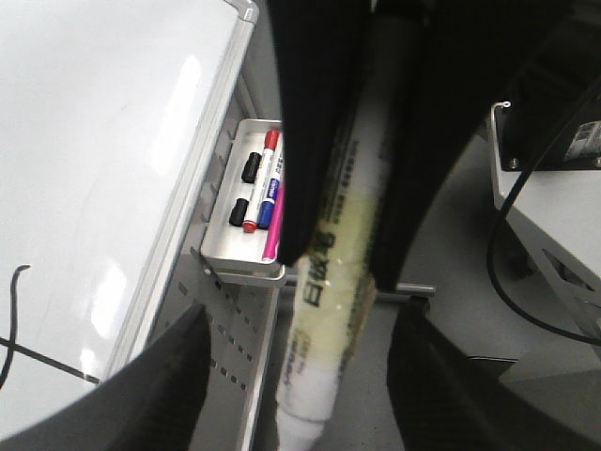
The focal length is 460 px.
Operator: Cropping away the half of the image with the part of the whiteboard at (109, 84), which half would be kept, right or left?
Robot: right
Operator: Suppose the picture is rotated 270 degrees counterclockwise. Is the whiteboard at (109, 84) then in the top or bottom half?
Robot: top
